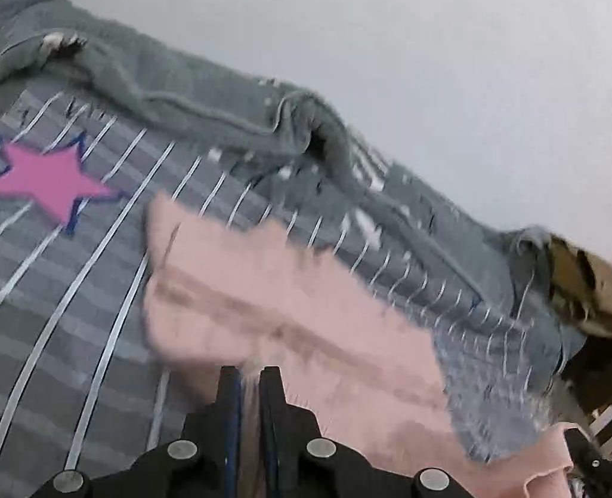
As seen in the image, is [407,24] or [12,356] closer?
[12,356]

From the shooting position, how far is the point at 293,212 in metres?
0.55

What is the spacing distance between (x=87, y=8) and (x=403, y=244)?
98.7 centimetres

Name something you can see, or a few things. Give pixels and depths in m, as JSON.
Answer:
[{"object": "pink garment", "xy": [287, 300], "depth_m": 0.361}, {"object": "rumpled grey blanket", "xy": [146, 77], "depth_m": 0.471}]

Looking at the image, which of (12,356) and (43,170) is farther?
(43,170)

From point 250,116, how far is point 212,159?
3.97 inches

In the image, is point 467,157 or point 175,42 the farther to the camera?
point 467,157

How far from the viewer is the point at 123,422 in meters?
0.17

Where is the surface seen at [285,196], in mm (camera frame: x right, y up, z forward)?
(-30, 79, 552)

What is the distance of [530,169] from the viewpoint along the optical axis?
1004 mm

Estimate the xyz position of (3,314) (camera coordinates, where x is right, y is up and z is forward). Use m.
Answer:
(-0.185, -0.037, 0.167)

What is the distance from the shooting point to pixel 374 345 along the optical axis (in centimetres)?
40.0

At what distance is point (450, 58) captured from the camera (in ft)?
2.82

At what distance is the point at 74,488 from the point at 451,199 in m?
1.10

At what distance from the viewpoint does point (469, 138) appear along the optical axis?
37.67 inches

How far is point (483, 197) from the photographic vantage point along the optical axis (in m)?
1.03

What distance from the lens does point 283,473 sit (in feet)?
0.24

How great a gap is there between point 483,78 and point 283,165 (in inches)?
28.95
